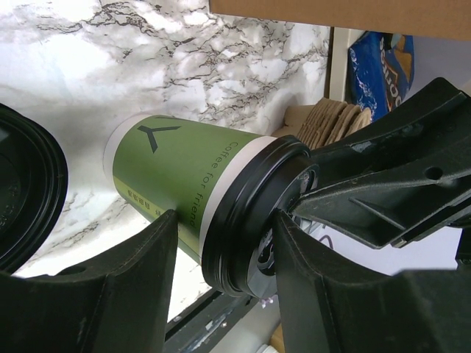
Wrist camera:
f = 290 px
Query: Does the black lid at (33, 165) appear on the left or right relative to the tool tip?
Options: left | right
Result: left
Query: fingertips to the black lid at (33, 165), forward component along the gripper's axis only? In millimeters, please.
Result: 15mm
